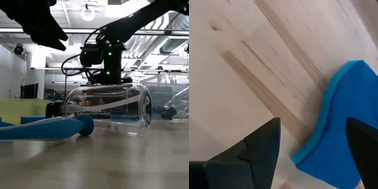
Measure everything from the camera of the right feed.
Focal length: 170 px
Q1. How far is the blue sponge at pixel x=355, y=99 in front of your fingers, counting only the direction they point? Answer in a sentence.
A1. The axial distance from the jaws to the blue sponge at pixel x=355, y=99 is 3.3 cm.

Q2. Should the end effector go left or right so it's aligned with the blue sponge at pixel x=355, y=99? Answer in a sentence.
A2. The side of the gripper that the blue sponge at pixel x=355, y=99 is on is the right.

